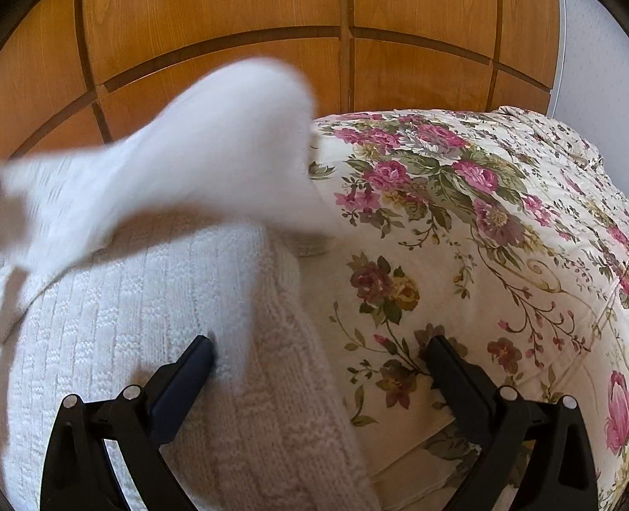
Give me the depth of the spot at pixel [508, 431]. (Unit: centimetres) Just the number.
4.1
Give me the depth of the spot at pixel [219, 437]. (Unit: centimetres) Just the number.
7.3
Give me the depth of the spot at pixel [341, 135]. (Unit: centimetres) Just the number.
25.4
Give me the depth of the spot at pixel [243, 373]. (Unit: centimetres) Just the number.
9.1
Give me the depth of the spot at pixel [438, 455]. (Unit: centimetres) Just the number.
6.7
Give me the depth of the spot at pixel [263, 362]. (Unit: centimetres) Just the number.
9.3
